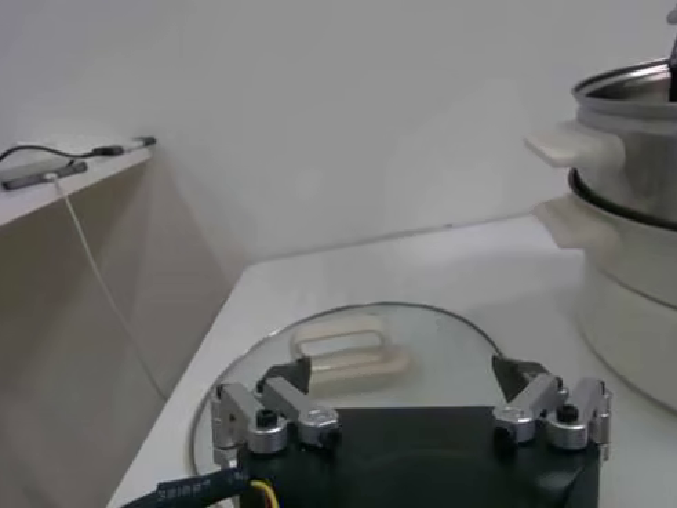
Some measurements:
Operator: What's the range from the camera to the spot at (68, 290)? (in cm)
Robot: Approx. 80.8 centimeters.
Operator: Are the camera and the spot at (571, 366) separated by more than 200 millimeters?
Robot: Yes.
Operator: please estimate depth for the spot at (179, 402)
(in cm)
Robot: Approx. 45.4 centimeters.
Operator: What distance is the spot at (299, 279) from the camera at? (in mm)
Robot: Approx. 647 millimeters.
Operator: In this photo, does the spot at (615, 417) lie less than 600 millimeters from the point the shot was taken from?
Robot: Yes.
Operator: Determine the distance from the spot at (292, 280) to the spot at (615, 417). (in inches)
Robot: Approx. 17.1 inches.
